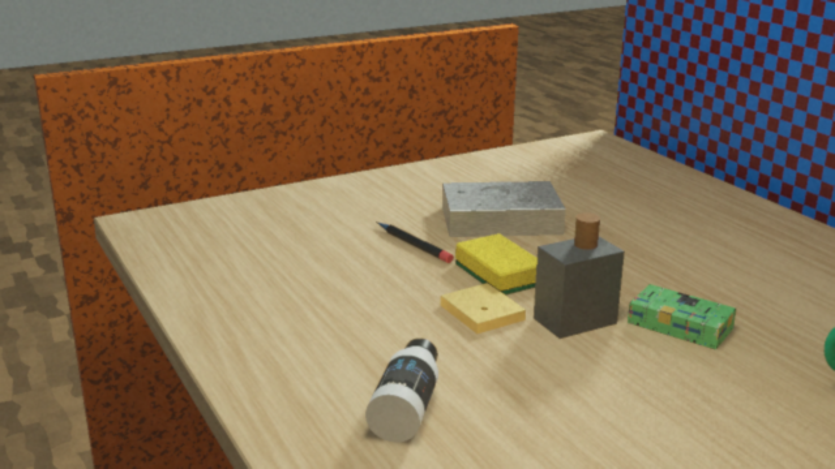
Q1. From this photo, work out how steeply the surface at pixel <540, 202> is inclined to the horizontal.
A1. 1°.

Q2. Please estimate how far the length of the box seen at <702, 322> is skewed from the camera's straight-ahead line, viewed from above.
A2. 55°.

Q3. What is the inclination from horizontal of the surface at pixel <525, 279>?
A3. 89°.

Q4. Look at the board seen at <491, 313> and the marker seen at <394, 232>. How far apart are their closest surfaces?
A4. 7.8cm.

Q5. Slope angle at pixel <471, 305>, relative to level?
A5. 0°.

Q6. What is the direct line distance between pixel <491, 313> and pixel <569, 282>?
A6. 8.7cm.

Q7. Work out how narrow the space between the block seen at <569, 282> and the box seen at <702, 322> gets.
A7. 1.0cm.

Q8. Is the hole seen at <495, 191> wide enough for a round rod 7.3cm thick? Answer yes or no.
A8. No.

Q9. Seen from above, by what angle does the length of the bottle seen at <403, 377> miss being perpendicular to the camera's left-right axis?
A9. 13°.

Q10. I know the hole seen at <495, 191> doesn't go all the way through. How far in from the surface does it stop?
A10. 0.3cm.

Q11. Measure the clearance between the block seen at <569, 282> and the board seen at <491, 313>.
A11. 0.9cm.

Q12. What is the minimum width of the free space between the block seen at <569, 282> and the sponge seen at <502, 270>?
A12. 5.3cm.

